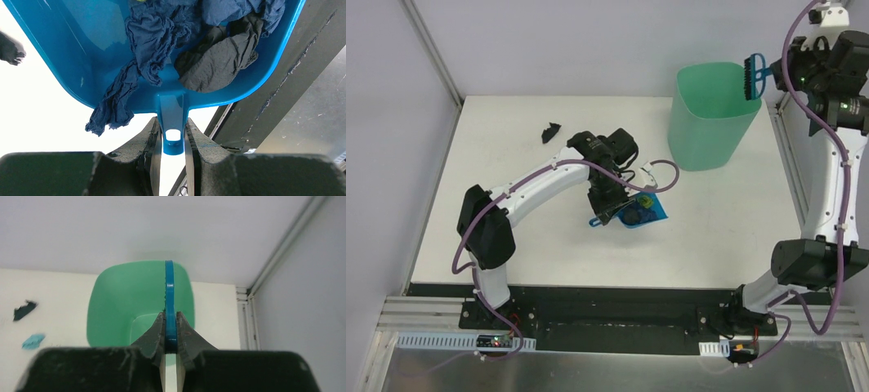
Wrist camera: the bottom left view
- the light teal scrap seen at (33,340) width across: 1.7 inches
